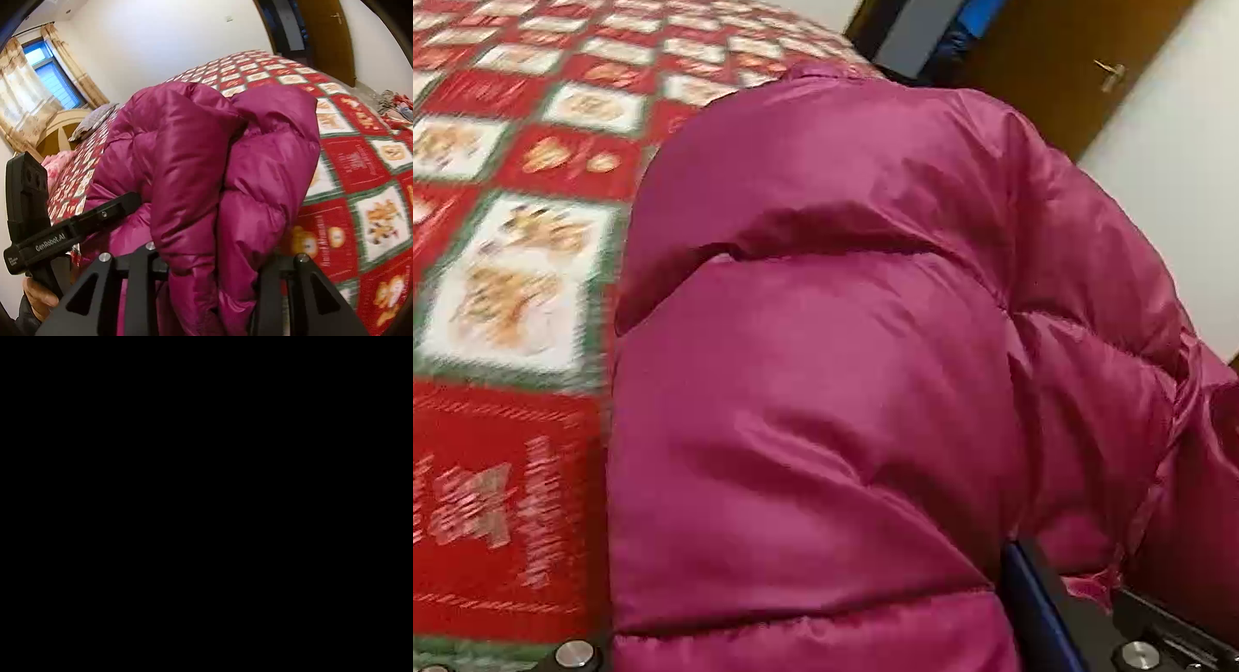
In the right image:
**Question:** What's the length of the vector from point (539, 160) to point (980, 578)?
1: 160 mm 2: 336 mm 3: 1486 mm 4: 706 mm
**Answer:** 2

**Question:** Which is at less depth: point (980, 578) or point (785, 109)?
1: point (980, 578) 2: point (785, 109)
**Answer:** 1

**Question:** Which is the more faraway one, point (529, 617) or point (1163, 0)?
1: point (529, 617) 2: point (1163, 0)
**Answer:** 2

**Question:** I need the actual distance from point (1163, 0) to point (1210, 312), not the on-screen one.
1: 1333 mm 2: 2563 mm
**Answer:** 1

**Question:** As seen in the photo, which lies farther from the camera: point (539, 160) or point (441, 647)?
1: point (441, 647) 2: point (539, 160)
**Answer:** 2

**Question:** What's the z-distance of point (1210, 312) from the camera?
1: 7098 mm 2: 1515 mm 3: 15364 mm 4: 3279 mm
**Answer:** 2

